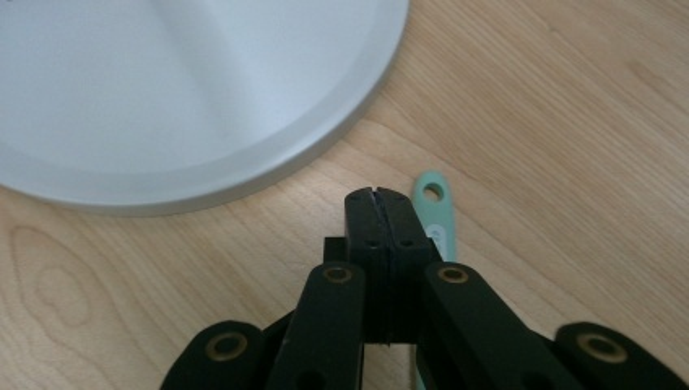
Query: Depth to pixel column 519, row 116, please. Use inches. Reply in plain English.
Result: 5.6 inches, roughly.
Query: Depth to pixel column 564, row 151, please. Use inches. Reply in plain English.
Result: 5.5 inches, roughly.
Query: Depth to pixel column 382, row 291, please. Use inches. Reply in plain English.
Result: 3.1 inches, roughly.
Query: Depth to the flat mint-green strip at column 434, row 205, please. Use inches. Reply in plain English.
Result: 5.0 inches, roughly.
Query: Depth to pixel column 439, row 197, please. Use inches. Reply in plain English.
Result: 5.1 inches, roughly.
